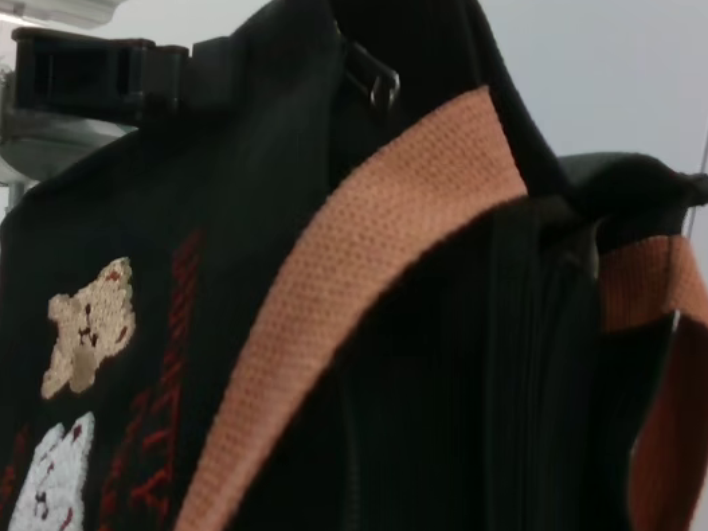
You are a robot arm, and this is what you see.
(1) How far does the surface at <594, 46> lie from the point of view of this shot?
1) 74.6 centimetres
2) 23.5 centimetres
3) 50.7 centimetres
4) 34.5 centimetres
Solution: 1
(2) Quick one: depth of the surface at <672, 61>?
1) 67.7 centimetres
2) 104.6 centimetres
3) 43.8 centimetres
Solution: 1
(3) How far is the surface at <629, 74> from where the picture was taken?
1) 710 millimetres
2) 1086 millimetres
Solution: 1
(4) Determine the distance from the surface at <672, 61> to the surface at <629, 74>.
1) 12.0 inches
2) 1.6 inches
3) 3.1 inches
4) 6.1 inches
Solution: 2
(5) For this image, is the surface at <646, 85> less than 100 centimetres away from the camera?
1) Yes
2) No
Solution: 1
